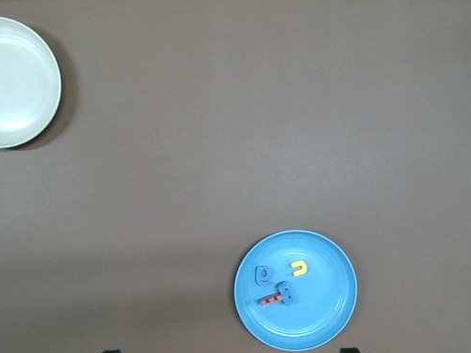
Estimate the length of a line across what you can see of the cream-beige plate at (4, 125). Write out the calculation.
True size ≈ 20.0 cm
Opposite edges: (6, 18), (6, 148)
Size in pixels = 148 - 18 = 130 px
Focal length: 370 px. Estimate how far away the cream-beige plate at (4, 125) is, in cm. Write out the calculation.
Distance = focal length · true size / size in pixels = 370 · 20.0 / 130 = 56.9 cm
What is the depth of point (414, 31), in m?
0.600
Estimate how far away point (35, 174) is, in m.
0.591
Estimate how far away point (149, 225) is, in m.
0.600
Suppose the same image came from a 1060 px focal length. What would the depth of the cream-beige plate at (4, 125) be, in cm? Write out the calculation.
Distance = focal length · true size / size in pixels = 1060 · 20.0 / 130 = 163.1 cm
